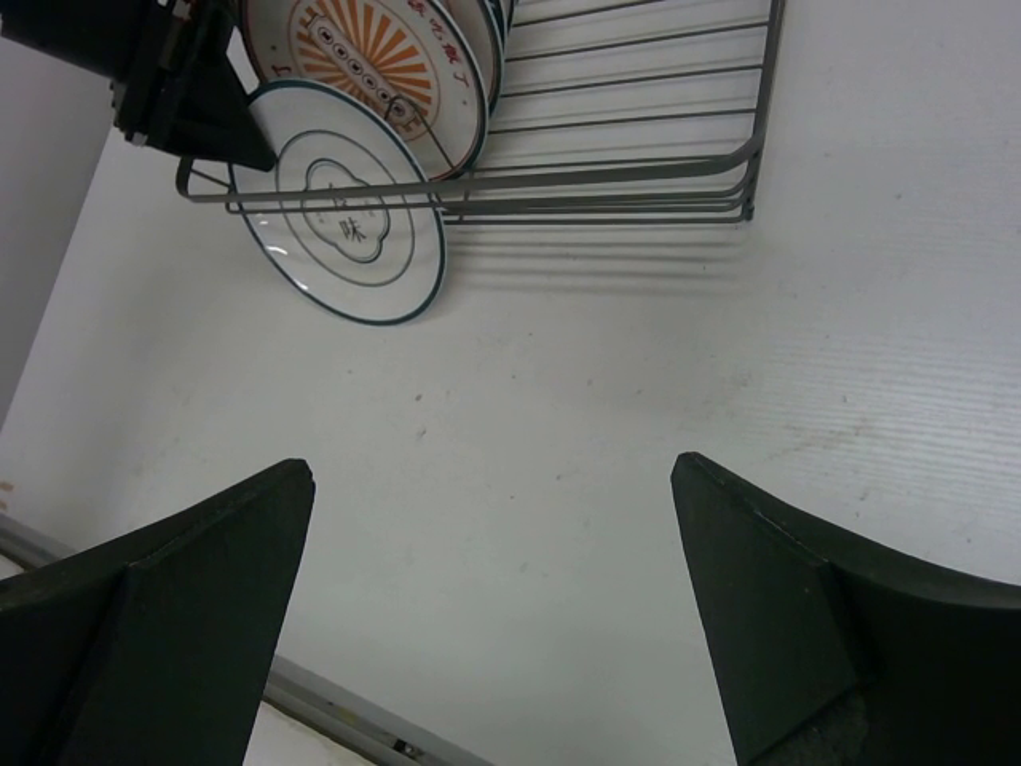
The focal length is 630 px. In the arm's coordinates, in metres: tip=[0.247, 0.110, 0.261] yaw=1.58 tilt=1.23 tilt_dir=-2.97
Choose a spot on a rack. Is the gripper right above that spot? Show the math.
Rack: at (591, 131)
Going straight down, the gripper lands at: (687, 541)
Offset right in the image ≈ -0.037 m
Offset up in the image ≈ 0.282 m
Image right, in the arm's axes = (cos(yaw), sin(yaw)) = (cos(1.58), sin(1.58)) = (-0.009, 1.000)
Image up, in the arm's axes = (-sin(yaw), cos(yaw)) = (-1.000, -0.009)
Move = offset right * image right + offset up * image up = -0.037 * (-0.009, 1.000) + 0.282 * (-1.000, -0.009) = (-0.282, -0.040) m
New position = tip + move = (0.247, 0.110) + (-0.282, -0.040) = (-0.035, 0.070) m
Length of the move = sqrt((-0.282)^2 + (-0.040)^2) = 0.285 m
Lined up (within 0.02 m)? 0.285 >= 0.02, so no
